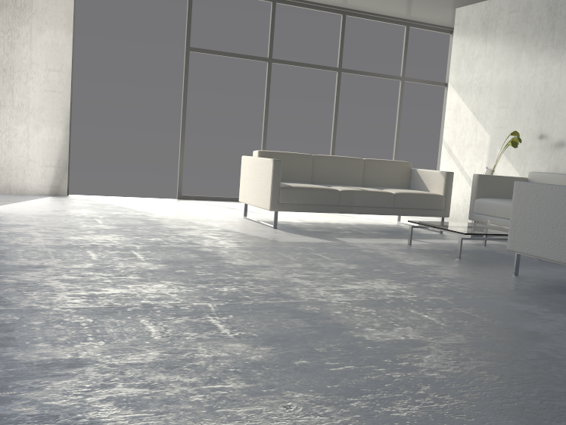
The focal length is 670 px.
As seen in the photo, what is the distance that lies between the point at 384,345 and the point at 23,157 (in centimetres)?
573

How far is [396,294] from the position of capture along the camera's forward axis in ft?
10.9

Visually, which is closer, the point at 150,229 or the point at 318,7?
the point at 150,229

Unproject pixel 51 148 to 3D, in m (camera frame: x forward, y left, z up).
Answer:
(7.22, 2.46, 0.68)

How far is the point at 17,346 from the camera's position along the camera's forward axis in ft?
6.91

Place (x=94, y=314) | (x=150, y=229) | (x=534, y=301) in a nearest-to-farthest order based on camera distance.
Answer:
1. (x=94, y=314)
2. (x=534, y=301)
3. (x=150, y=229)

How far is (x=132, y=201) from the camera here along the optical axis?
286 inches

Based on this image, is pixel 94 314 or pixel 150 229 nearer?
pixel 94 314

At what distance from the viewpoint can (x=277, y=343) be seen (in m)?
2.33

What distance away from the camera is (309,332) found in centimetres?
250

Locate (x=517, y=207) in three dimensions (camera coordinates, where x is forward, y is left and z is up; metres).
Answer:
(4.11, -1.45, 0.03)

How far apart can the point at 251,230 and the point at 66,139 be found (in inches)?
113

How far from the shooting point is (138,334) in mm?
2326

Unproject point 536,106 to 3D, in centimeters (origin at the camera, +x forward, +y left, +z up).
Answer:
(673, -256, 107)

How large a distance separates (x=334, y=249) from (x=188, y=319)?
231cm

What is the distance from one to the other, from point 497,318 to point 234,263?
1566 millimetres

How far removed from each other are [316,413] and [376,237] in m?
4.02

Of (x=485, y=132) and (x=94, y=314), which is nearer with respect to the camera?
(x=94, y=314)

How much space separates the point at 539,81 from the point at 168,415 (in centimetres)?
608

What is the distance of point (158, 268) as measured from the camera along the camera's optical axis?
3.56 metres

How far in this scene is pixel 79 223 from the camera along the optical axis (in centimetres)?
513

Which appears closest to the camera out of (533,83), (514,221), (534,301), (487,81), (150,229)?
(534,301)

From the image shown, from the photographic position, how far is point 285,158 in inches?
250
